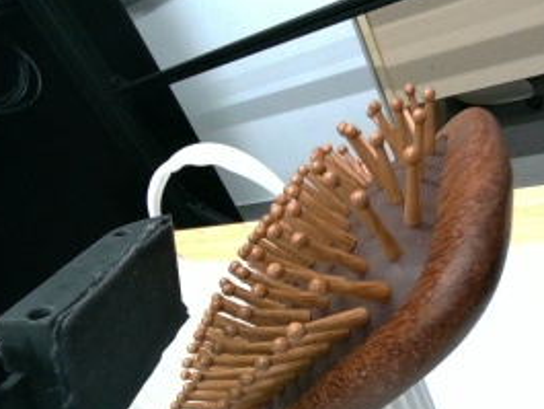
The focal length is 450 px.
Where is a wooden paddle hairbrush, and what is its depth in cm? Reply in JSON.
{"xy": [347, 303], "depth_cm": 7.3}
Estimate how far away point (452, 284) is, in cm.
6.8
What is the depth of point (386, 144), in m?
0.090
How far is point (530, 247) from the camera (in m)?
0.283
